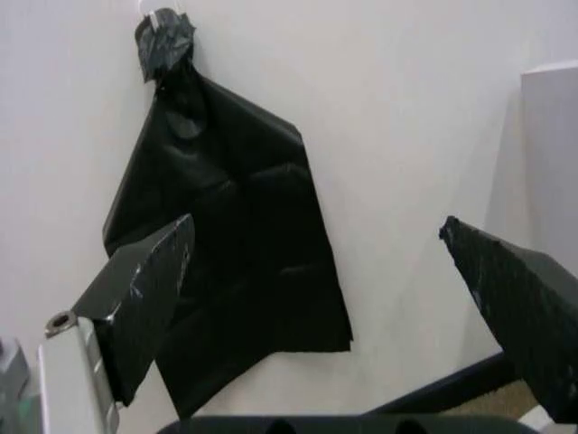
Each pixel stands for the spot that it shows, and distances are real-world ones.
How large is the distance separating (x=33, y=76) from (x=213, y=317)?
0.350 metres

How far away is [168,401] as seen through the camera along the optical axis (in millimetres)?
508

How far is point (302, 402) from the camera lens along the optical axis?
52.7cm

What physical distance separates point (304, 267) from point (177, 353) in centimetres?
21.7

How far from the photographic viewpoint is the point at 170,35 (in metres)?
0.361

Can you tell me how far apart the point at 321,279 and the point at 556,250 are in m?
0.365

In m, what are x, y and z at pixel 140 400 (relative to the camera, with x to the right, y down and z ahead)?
(-0.250, 0.234, 0.507)

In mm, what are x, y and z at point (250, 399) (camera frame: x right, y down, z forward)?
(-60, 237, 518)

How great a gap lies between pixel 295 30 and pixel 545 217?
438mm

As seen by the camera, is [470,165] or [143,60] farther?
[470,165]

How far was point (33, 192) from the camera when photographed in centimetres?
42.2

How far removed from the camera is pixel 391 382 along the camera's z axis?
53.3 centimetres

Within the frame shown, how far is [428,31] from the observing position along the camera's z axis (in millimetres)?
416

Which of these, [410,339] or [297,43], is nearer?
[297,43]

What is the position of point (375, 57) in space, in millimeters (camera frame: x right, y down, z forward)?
(130, -175, 418)

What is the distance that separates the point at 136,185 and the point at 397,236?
39.6 cm

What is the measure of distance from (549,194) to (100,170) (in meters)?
0.663

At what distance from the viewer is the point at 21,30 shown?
38.1 cm

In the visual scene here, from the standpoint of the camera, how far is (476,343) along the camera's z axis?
53.0 centimetres

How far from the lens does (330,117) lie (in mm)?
431
